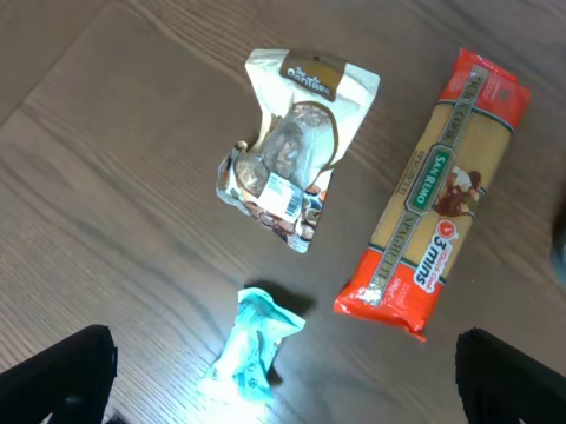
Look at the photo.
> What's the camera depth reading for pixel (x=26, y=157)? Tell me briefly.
About 18.9 in.
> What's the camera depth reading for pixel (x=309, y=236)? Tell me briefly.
About 16.9 in.
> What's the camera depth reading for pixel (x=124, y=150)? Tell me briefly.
About 18.5 in.
